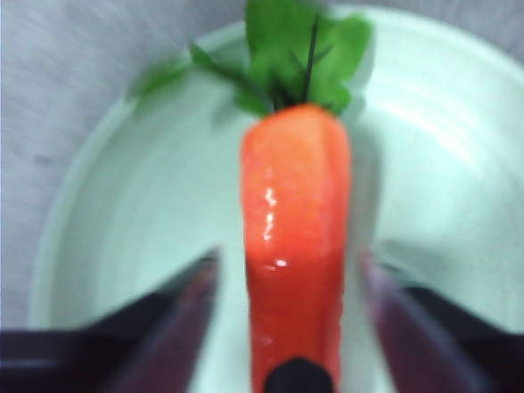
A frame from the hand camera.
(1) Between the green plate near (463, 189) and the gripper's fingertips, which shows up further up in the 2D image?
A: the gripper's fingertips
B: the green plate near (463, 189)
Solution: B
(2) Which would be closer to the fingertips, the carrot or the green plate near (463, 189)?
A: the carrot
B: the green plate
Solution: A
